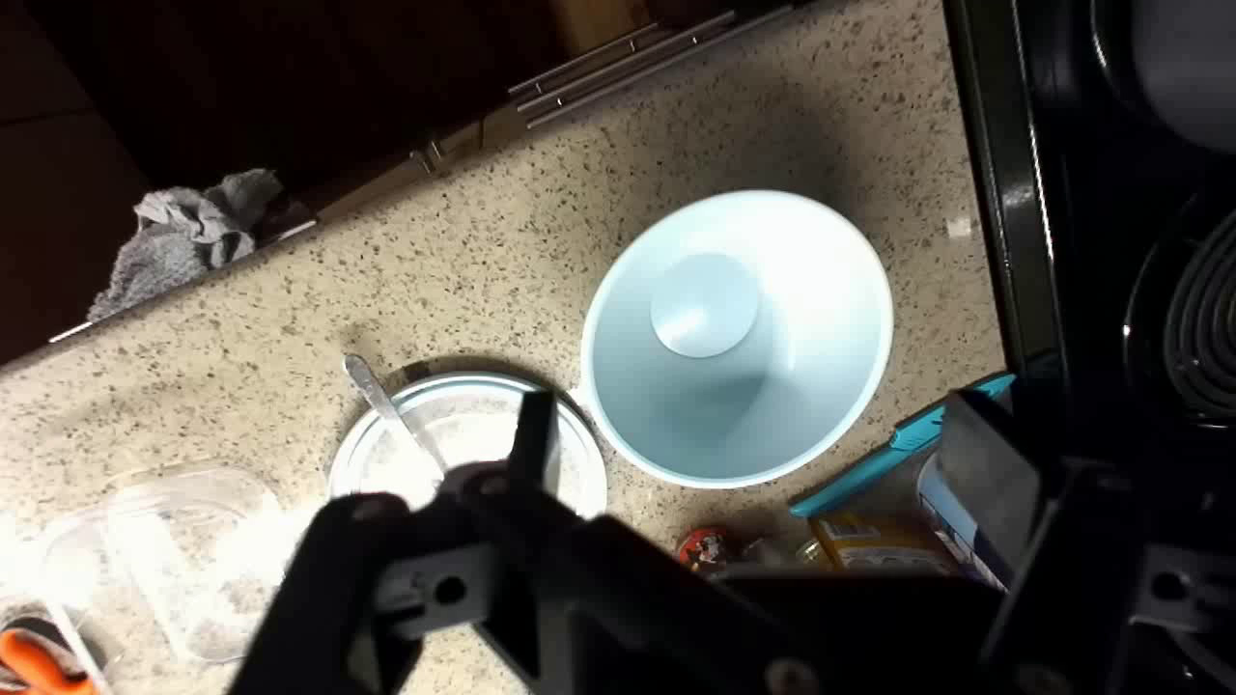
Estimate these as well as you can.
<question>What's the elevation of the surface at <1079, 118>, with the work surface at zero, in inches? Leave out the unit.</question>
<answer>1.7</answer>
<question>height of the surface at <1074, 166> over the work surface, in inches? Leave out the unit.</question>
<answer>1.6</answer>
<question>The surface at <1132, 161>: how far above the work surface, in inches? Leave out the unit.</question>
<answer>1.8</answer>
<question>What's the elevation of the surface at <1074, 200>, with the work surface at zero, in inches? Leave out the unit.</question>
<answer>1.6</answer>
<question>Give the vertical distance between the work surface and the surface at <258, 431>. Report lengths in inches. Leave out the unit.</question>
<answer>0.0</answer>
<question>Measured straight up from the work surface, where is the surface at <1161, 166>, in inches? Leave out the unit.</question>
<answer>1.9</answer>
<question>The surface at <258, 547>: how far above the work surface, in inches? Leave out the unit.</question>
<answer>0.0</answer>
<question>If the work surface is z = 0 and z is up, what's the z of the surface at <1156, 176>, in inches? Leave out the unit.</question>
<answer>1.9</answer>
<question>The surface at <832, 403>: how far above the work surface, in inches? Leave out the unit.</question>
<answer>2.5</answer>
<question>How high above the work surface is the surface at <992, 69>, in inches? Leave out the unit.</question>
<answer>0.9</answer>
